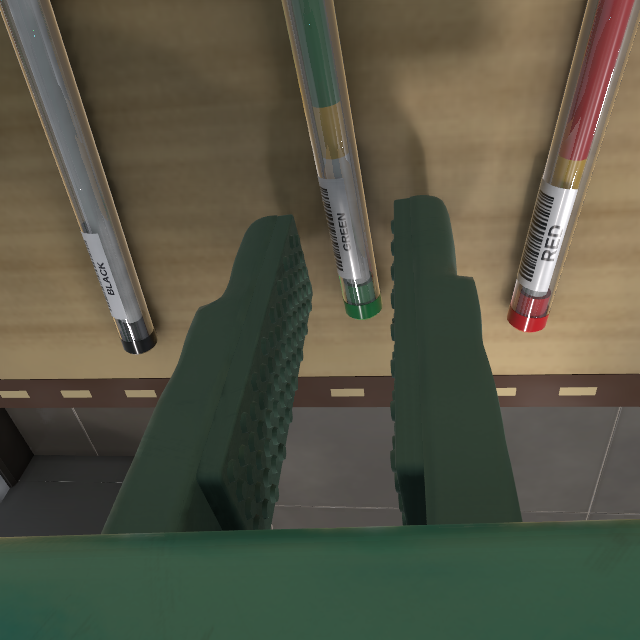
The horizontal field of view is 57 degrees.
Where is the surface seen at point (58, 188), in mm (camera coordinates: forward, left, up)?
(143, 64, 32)

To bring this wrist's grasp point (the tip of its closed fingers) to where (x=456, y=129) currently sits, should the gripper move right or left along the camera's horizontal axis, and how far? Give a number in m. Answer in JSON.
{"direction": "right", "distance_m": 0.021}

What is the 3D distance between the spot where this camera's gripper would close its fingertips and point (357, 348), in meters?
0.04

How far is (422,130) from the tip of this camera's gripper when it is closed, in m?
0.03

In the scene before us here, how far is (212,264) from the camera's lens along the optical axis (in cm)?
15.3

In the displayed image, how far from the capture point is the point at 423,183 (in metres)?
0.13

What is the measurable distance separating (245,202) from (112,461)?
1.46m

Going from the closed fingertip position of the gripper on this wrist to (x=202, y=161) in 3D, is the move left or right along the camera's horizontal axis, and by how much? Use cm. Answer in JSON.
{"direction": "left", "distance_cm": 3.6}

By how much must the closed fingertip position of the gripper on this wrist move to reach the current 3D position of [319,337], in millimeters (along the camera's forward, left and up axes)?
(21, 9, -30)

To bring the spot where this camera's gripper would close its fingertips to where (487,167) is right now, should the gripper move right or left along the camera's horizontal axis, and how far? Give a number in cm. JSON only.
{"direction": "right", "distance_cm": 2.9}

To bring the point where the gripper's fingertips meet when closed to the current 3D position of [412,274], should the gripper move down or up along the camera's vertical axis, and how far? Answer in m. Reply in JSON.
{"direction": "down", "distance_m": 0.017}

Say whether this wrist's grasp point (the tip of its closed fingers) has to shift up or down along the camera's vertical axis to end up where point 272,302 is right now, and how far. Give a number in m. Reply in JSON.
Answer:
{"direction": "down", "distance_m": 0.022}

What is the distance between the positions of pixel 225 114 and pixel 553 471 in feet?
4.58

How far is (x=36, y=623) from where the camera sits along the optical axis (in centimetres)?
4.8

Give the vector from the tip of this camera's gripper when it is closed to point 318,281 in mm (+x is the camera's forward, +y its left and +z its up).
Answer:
(9, 9, -15)

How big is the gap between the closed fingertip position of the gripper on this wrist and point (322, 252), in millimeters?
12

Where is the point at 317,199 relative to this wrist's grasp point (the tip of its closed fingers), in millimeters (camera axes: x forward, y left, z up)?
(-5, 9, 3)

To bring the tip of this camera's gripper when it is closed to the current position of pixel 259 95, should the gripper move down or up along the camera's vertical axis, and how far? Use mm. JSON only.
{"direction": "up", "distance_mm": 23}

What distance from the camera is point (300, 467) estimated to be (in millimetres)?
1429

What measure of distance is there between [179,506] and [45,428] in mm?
1531
